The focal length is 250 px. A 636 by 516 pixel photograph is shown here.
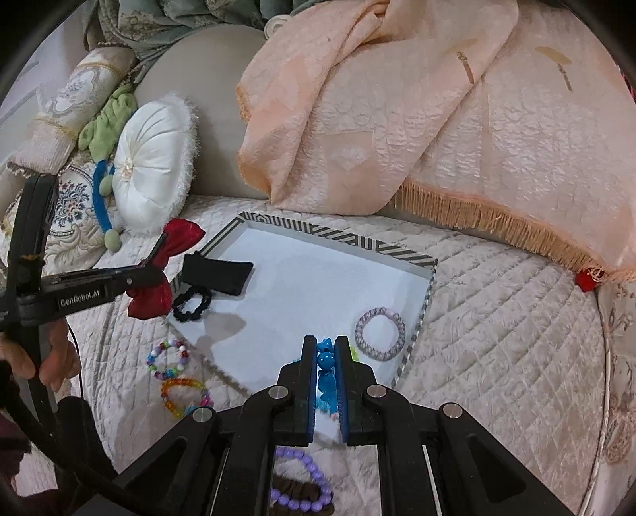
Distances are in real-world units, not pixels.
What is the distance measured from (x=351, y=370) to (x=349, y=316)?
19.4cm

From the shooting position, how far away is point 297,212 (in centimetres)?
45.2

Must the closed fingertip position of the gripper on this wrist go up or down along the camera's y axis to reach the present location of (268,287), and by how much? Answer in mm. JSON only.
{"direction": "up", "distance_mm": 29}

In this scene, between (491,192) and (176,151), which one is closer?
(491,192)

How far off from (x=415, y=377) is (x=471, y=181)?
0.844 feet

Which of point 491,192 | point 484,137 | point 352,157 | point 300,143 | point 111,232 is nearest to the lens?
point 484,137

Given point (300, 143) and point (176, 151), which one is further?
point (176, 151)

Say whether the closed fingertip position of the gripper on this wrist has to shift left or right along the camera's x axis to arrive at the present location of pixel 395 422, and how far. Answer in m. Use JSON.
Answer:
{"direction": "right", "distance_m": 0.020}

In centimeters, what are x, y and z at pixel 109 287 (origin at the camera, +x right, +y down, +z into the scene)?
(-15.2, 0.4, 12.8)

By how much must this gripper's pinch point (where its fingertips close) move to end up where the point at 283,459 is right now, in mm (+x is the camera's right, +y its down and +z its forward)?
(-36, 132, 58)

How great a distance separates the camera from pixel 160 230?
507 millimetres

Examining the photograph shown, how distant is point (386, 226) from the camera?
37.9 cm

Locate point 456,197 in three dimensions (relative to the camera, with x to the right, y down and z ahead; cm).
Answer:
(18.8, -11.6, 28.9)

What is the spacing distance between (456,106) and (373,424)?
334 mm

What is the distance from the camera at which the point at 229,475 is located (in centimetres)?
4.0

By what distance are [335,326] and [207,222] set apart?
39.4 cm

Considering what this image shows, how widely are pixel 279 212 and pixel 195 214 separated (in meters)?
0.246

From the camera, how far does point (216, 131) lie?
1.519 ft

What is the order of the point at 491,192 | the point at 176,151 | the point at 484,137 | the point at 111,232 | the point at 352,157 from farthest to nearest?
the point at 111,232 > the point at 176,151 > the point at 352,157 > the point at 491,192 > the point at 484,137

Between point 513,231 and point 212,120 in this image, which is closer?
point 513,231

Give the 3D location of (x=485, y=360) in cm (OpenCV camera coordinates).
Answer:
(17.8, 8.5, 21.2)

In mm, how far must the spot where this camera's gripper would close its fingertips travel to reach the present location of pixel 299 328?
155

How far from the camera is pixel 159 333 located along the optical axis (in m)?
0.312

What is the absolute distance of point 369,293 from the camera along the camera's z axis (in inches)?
11.63

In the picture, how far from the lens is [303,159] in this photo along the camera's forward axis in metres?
0.391

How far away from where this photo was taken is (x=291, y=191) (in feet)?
1.442

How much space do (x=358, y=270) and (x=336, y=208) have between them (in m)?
0.137
